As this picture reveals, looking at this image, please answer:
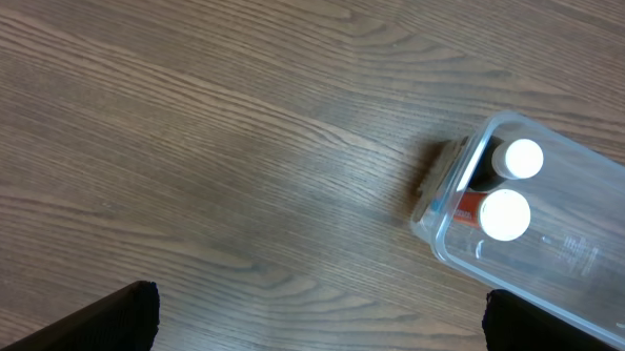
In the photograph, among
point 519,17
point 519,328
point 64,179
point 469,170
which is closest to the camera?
point 519,328

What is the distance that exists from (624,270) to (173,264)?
0.493m

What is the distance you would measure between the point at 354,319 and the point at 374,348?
38 mm

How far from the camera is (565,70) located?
0.371 meters

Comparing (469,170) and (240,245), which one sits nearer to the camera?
(469,170)

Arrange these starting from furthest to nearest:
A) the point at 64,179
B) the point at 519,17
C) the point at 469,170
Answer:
the point at 519,17 > the point at 64,179 > the point at 469,170

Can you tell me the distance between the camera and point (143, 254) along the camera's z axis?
34.9cm

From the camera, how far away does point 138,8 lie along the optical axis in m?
0.353

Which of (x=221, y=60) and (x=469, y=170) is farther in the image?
(x=221, y=60)

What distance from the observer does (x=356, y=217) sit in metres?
0.358

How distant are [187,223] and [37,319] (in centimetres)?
17.7

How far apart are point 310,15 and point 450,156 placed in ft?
0.689

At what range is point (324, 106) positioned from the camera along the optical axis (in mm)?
359

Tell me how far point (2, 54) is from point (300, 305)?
0.392m

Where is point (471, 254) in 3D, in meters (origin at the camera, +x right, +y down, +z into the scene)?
(0.172, 0.086, 0.362)

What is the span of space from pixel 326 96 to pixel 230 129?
10.5cm

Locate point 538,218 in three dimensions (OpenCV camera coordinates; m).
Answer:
(0.248, 0.047, 0.366)

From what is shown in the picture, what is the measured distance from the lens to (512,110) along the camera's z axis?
36.7 cm

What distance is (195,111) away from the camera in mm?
353

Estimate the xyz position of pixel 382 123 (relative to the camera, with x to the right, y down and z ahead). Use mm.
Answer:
(74, -55, 361)

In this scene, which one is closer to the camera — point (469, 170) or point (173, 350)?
point (469, 170)

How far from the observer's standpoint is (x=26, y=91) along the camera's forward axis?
13.67 inches

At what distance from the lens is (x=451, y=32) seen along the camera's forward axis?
36.6cm
